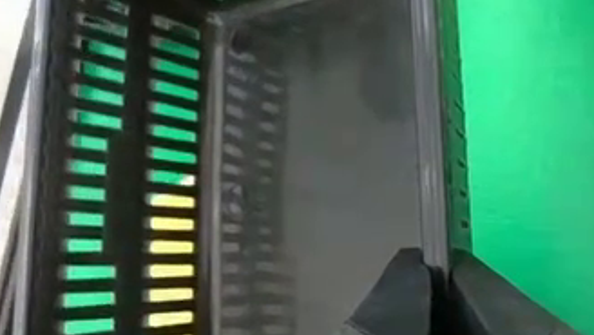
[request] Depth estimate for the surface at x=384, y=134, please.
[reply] 17.0 cm.
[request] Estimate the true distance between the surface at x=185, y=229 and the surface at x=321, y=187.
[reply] 4.6 cm.
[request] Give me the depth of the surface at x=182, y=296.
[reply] 18.6 cm.
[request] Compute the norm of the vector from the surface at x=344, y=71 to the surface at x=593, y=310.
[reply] 25.8 cm.
